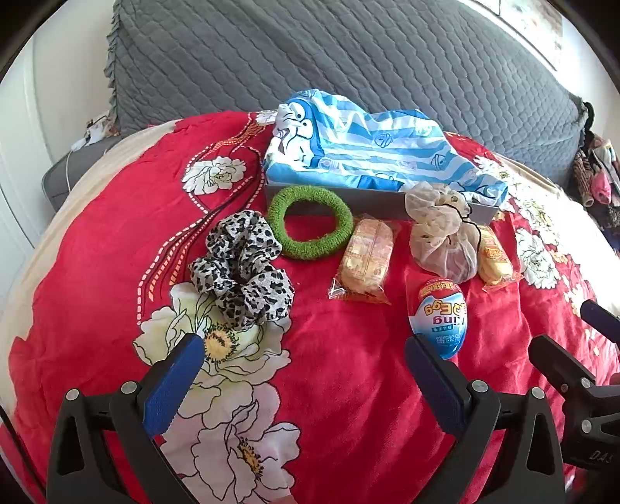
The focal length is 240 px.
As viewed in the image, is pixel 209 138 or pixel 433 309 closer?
pixel 433 309

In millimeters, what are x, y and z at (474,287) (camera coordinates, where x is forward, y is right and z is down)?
(197, 168, 21)

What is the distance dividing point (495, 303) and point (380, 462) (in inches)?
7.23

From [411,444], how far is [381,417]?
0.099 ft

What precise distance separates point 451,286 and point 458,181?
224mm

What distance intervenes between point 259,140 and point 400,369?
1.257 feet

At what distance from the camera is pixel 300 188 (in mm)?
218

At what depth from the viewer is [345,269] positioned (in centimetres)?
19.0

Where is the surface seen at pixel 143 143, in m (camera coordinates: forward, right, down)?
(0.385, -0.357, -0.269)

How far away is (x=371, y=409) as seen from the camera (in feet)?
0.44

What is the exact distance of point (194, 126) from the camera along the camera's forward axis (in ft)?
1.31

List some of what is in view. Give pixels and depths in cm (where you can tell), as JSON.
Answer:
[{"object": "grey box", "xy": [371, 202], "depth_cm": 24.4}, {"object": "green scrunchie", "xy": [310, 221], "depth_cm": 24.6}, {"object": "blue striped cartoon cloth", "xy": [371, 151], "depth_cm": 36.7}, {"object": "blue-and-red egg-shaped toy pack", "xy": [440, 316], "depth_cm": 15.0}, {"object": "beige mesh scrunchie", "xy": [442, 232]}, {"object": "leopard-print scrunchie", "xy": [242, 267], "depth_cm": 18.9}]

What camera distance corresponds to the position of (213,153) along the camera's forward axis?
1.047 ft

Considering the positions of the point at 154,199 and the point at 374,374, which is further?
the point at 154,199

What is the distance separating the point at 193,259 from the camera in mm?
203

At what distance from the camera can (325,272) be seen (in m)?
0.21

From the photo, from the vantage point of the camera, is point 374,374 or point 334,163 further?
point 334,163

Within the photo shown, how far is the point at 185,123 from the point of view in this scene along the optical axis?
0.41 metres
